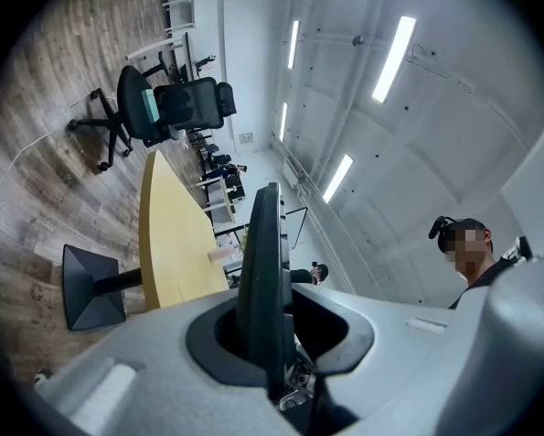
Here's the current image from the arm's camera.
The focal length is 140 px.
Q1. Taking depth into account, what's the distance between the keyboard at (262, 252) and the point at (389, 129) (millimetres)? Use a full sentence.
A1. The vector from the keyboard at (262, 252) to the point at (389, 129) has a length of 3243 mm.

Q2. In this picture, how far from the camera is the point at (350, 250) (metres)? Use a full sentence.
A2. From where the picture was taken, the point at (350, 250) is about 3.454 m away.

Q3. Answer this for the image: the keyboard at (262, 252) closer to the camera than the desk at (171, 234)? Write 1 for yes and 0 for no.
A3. 1

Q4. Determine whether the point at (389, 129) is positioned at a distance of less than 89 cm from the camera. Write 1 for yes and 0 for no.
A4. 0

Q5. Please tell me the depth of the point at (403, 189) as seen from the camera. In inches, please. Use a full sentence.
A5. Relative to the camera, the point at (403, 189) sits at a depth of 79.1 in.

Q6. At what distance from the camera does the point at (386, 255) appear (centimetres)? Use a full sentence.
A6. Seen from the camera, the point at (386, 255) lies at a depth of 275.2 cm.

